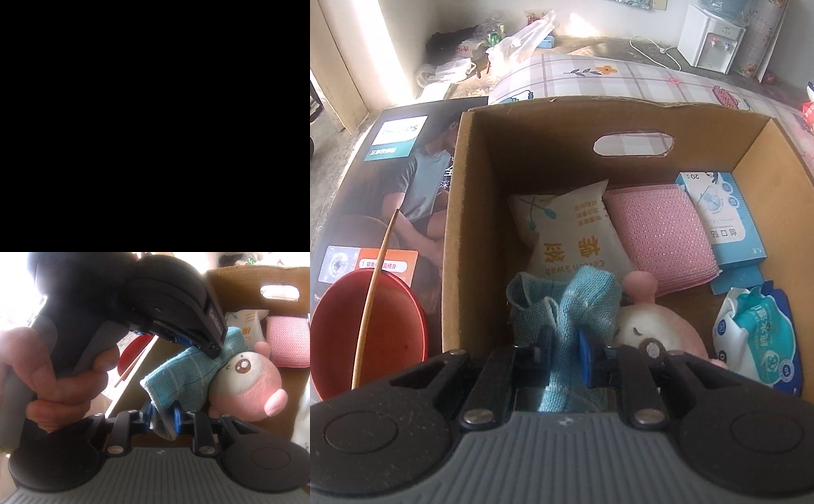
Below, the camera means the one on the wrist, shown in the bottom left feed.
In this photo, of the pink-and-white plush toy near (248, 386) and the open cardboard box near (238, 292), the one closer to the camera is the pink-and-white plush toy.
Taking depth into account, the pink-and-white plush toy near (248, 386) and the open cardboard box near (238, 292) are 22 centimeters apart.
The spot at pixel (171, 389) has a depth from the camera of 13 centimeters.
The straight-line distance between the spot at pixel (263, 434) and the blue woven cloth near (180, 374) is 8 centimeters.
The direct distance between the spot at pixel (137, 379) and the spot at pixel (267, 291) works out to 29 centimeters.
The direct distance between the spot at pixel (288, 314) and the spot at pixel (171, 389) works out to 29 centimeters.
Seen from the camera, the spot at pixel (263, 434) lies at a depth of 6 centimeters.
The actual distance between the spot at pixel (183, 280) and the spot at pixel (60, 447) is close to 9 centimeters.
